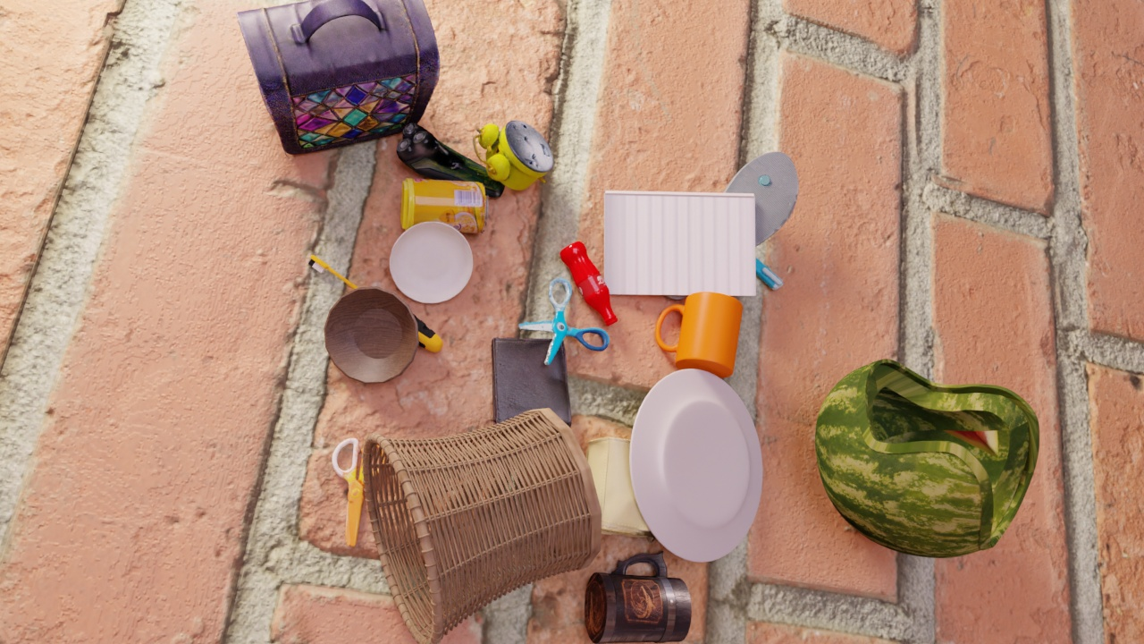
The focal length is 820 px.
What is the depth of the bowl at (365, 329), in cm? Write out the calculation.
Edge pixels: (371, 287), (371, 383)
Physical size across the line of sight ≈ 11.4 cm
Size in the image = 383 − 287 = 96 px
Depth = focal length × physical size ÷ size in the image = 820 × 11.4 ÷ 96 = 97.4 cm
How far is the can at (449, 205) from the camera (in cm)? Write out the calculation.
Edge pixels: (401, 204), (487, 208)
Physical size across the line of sight ≈ 11.0 cm
Size in the image = √((487 − 401)² + (208 − 204)²) = 86 px
Depth = focal length × physical size ÷ size in the image = 820 × 11.0 ÷ 86 = 104.9 cm
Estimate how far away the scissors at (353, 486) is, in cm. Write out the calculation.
Edge pixels: (340, 442), (355, 545)
Physical size across the line of sight ≈ 12.2 cm
Size in the image = √((355 − 340)² + (545 − 442)²) = 104 px
Depth = focal length × physical size ÷ size in the image = 820 × 12.2 ÷ 104 = 96.2 cm
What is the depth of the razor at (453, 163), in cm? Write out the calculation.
Edge pixels: (402, 131), (501, 195)
Physical size across the line of sight ≈ 15.4 cm
Size in the image = √((501 − 402)² + (195 − 131)²) = 118 px
Depth = focal length × physical size ÷ size in the image = 820 × 15.4 ÷ 118 = 107.0 cm
